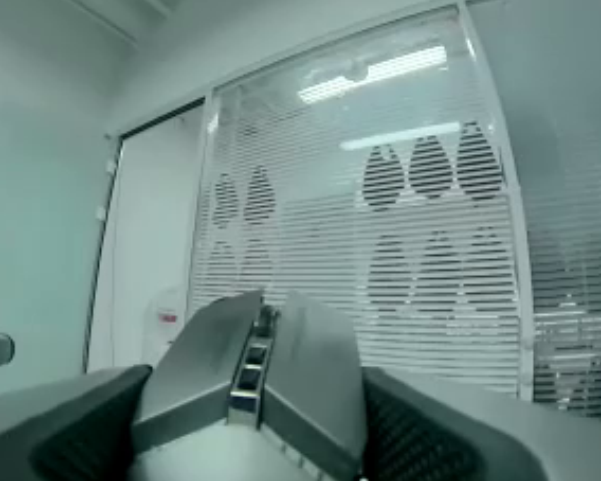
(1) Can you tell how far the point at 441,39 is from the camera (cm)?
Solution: 100.6
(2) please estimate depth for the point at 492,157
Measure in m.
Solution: 0.909
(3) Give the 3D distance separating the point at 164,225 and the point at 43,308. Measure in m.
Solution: 0.864
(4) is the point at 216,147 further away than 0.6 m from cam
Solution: Yes
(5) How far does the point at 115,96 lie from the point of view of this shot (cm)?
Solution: 188.7
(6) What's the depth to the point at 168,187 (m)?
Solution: 1.598
